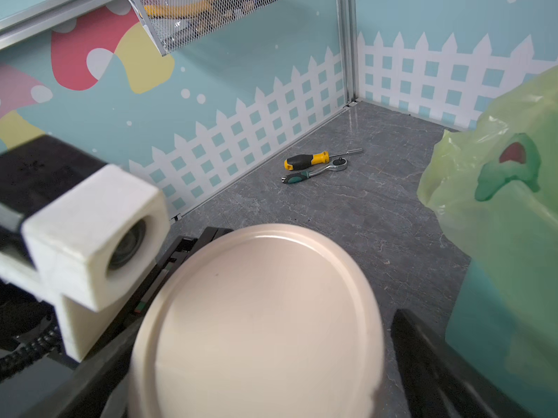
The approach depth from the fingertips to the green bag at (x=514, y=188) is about thirty-nine millimetres.
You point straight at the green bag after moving one hundred thirteen millimetres right and forty-four millimetres up.
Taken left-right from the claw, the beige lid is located four millimetres left.
